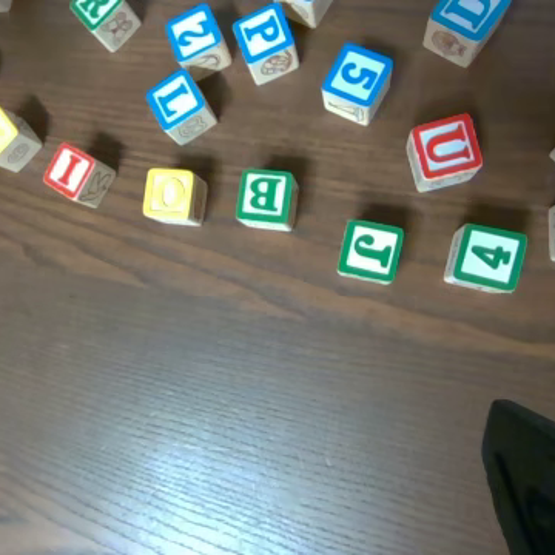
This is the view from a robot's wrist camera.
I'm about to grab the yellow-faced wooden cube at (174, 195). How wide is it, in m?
About 0.037 metres across.
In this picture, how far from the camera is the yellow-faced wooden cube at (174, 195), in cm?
Its depth is about 30.3 centimetres.
